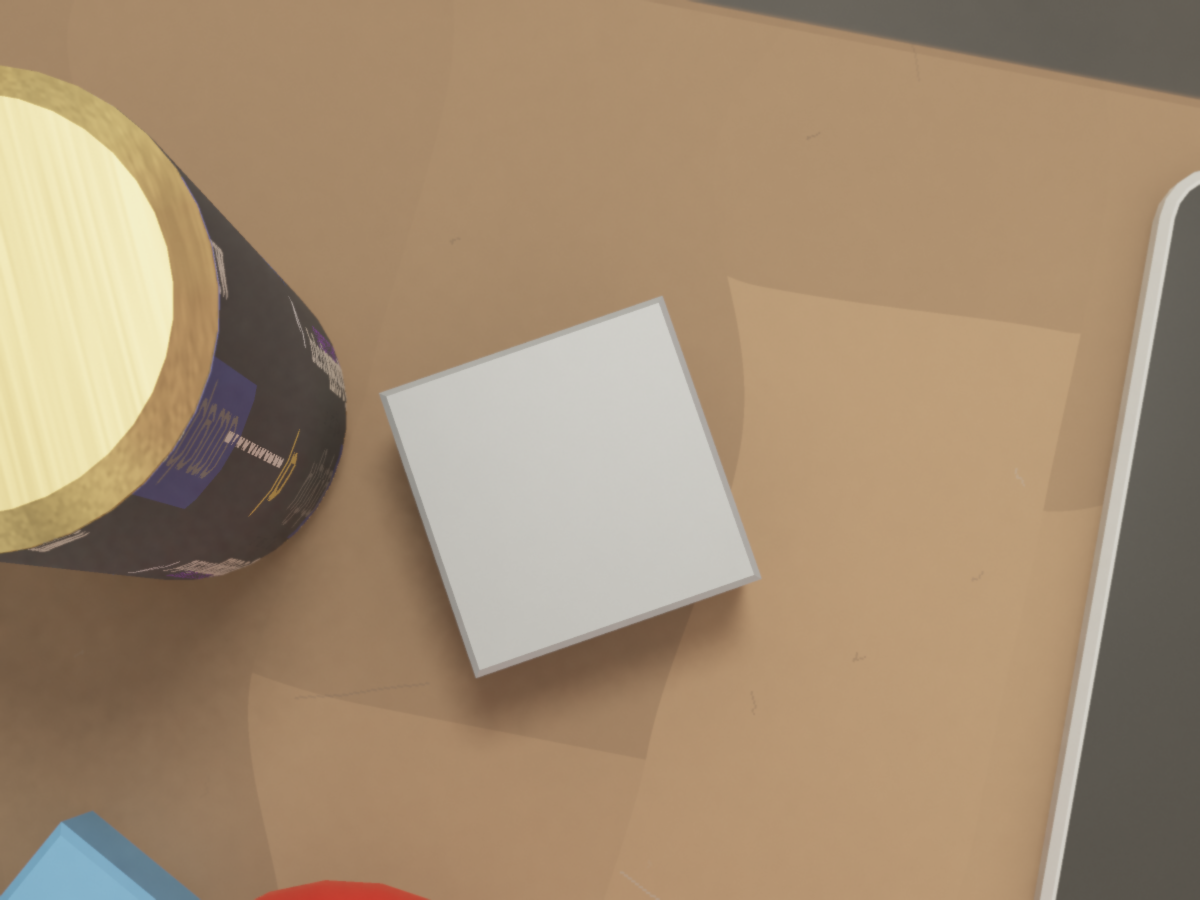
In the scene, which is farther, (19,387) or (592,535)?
(592,535)

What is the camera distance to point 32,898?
350mm

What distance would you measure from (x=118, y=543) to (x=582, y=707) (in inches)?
4.69

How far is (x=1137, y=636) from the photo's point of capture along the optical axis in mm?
369

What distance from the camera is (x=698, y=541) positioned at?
33.5 centimetres

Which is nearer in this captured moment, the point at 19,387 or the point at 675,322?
the point at 19,387

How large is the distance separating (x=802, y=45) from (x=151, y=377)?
171 mm

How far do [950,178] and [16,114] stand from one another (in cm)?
18.0

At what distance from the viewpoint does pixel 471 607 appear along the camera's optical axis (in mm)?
334

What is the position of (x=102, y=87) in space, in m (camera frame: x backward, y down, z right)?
(-0.384, -0.059, -0.082)

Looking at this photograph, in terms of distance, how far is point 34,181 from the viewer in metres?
0.247

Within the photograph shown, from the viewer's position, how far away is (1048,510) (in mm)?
379

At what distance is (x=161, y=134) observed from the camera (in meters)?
0.384

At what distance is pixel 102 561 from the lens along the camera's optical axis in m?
0.290

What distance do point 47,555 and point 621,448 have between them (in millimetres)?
98

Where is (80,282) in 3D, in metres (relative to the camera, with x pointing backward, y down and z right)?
(-0.246, -0.018, -0.055)

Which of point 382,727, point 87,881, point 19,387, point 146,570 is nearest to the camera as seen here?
point 19,387
